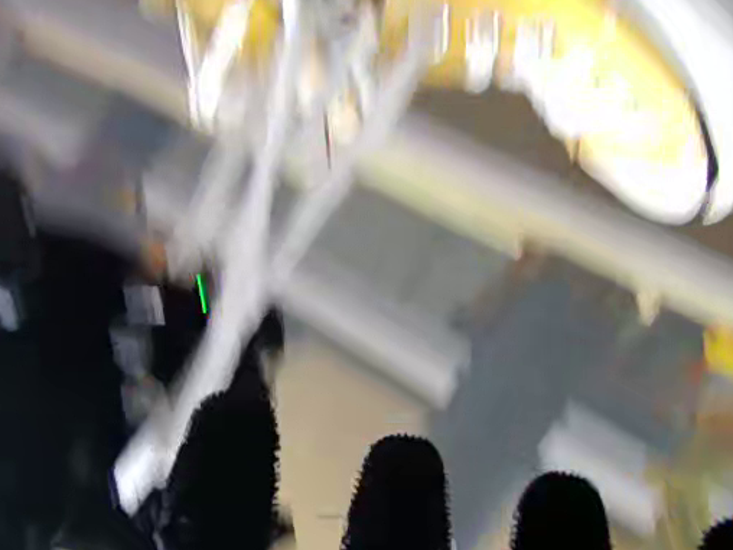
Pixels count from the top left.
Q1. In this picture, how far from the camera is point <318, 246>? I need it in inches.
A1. About 26.8 inches.

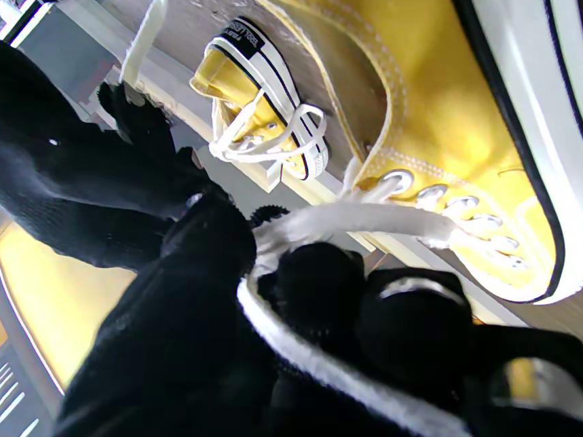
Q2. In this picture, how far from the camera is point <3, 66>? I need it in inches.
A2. About 6.0 inches.

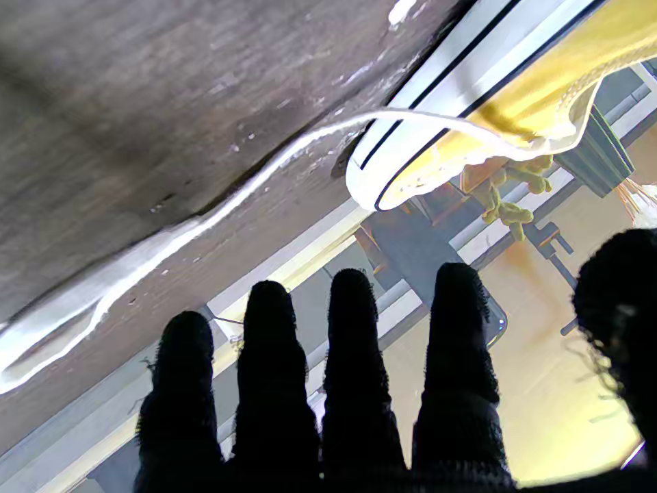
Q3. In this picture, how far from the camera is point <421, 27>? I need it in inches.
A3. About 5.7 inches.

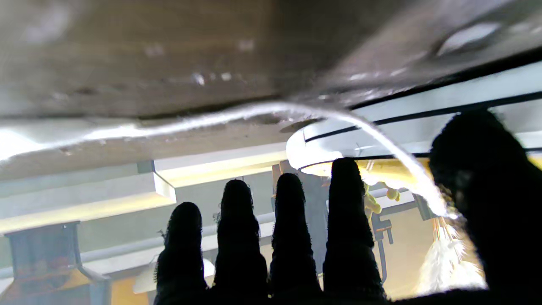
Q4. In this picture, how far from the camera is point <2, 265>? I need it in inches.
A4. About 14.3 inches.

